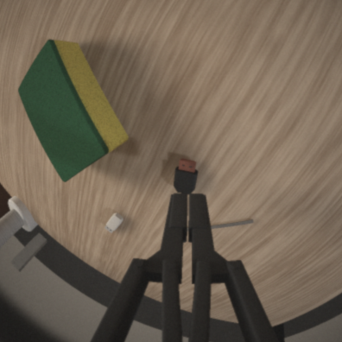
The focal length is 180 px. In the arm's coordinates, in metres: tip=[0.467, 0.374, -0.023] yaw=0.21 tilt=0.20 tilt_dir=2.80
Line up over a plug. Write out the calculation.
Plug: pixel (186, 176)
Spot straight below the gripper: (195, 179)
Error right in the image ≈ -0.008 m
Error up in the image ≈ 0.003 m
Image right, in the arm's axes = (cos(yaw), sin(yaw)) = (cos(0.21), sin(0.21)) = (0.978, 0.208)
Image up, in the arm's axes = (-sin(yaw), cos(yaw)) = (-0.208, 0.978)
Move = error right × image right + error up × image up = -0.008 × (0.978, 0.208) + 0.003 × (-0.208, 0.978) = (-0.008, 0.001) m
Goal = tip + move = (0.467, 0.374) + (-0.008, 0.001) = (0.459, 0.375) m
Distance to move = √((-0.008)² + 0.001²) = 0.008 m
Already lined up (within 0.02 m)? 0.008 < 0.02, so yes
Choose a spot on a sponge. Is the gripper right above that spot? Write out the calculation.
Sponge: pixel (69, 109)
Spot straight below the gripper: (195, 179)
Error right in the image ≈ -0.095 m
Error up in the image ≈ 0.064 m
Image right, in the arm's axes = (cos(yaw), sin(yaw)) = (cos(0.21), sin(0.21)) = (0.978, 0.208)
Image up, in the arm's axes = (-sin(yaw), cos(yaw)) = (-0.208, 0.978)
Move = error right × image right + error up × image up = -0.095 × (0.978, 0.208) + 0.064 × (-0.208, 0.978) = (-0.106, 0.043) m
Goal = tip + move = (0.467, 0.374) + (-0.106, 0.043) = (0.361, 0.417) m
Distance to move = √((-0.106)² + 0.043²) = 0.114 m
Lined up (within 0.02 m)? 0.114 ≥ 0.02, so no
